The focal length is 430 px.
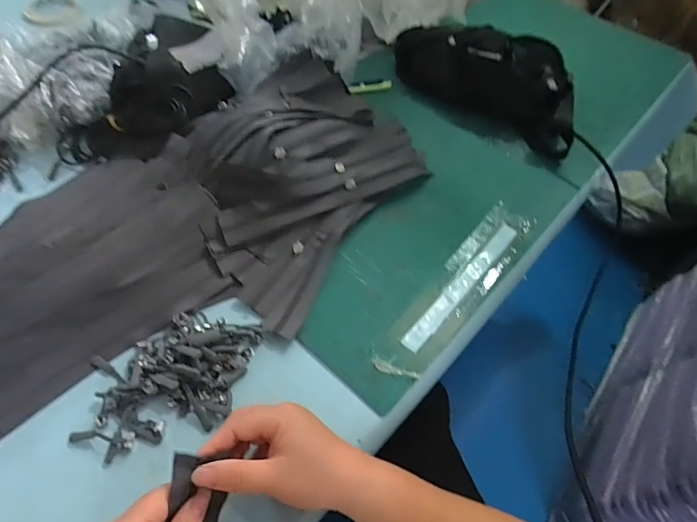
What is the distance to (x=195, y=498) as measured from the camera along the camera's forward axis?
30.8 centimetres

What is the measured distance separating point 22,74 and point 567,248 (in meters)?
1.350

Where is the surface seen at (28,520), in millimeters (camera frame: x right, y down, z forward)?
(-253, 205, 336)

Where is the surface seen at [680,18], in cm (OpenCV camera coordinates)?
(95.2, -69.5, 121.8)

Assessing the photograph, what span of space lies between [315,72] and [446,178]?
0.751 feet

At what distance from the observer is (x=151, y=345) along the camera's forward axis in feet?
1.347

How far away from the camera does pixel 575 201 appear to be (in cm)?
56.6

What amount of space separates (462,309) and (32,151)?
1.869ft

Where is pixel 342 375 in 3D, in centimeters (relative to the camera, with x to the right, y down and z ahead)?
(-0.6, 11.2, 41.7)

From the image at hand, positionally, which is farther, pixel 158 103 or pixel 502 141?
pixel 502 141

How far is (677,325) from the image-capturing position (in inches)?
39.39

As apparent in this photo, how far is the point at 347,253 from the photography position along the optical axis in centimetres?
49.1

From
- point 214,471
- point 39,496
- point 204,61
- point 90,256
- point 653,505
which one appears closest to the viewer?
point 214,471

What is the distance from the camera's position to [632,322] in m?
1.225

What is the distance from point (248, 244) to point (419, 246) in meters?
0.201

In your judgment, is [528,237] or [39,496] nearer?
[39,496]

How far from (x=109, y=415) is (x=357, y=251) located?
0.292m

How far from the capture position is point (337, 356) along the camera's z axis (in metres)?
0.426

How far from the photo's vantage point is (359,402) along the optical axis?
40.2 centimetres

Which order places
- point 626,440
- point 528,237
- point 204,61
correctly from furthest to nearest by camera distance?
1. point 626,440
2. point 204,61
3. point 528,237

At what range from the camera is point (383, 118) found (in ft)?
1.976

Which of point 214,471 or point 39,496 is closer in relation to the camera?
point 214,471

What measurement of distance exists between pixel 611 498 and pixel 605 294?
0.694 m
